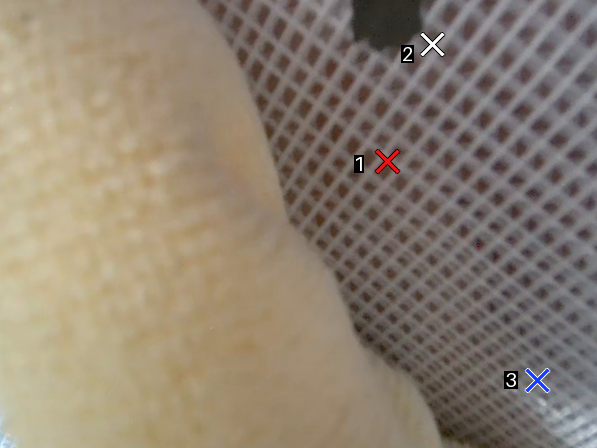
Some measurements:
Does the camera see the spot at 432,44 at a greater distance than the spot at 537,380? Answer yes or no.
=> no
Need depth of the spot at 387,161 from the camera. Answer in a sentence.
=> The z-distance from the camera to the spot at 387,161 is 6.8 cm.
